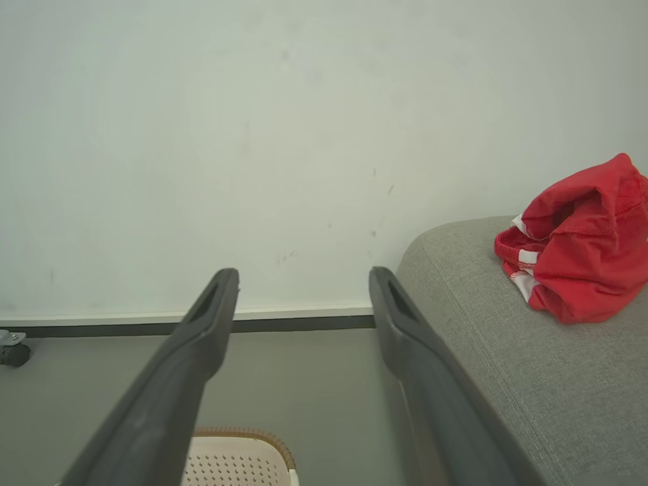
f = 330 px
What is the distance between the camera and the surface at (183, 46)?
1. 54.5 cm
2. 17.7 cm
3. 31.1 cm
1.
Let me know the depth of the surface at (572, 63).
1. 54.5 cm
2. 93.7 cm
1.
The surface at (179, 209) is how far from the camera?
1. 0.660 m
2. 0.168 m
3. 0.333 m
1.
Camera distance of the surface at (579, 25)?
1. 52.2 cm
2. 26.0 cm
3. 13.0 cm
1.
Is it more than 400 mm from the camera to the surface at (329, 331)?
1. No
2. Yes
2.
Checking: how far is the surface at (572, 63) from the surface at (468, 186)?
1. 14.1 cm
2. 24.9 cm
2.
